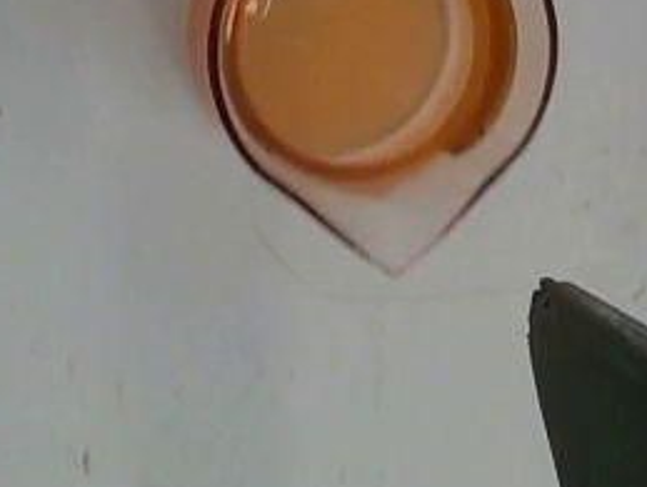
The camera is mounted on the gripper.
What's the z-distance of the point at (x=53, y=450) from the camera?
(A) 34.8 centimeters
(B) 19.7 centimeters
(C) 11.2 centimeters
A
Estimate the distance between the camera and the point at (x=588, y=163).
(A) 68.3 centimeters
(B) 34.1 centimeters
B
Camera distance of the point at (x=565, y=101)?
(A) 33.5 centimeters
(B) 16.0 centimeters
A
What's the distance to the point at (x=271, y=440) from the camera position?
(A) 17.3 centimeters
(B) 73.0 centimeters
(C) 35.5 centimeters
C
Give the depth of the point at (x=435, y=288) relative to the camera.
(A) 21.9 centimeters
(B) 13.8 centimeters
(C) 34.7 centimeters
C
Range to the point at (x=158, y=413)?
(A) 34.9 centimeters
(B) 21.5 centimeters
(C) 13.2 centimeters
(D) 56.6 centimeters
A
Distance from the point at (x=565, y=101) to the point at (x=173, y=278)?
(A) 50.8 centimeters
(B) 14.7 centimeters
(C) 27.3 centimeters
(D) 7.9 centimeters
B
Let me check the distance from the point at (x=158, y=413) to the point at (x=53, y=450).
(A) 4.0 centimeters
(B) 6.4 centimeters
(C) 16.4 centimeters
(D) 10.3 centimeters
A
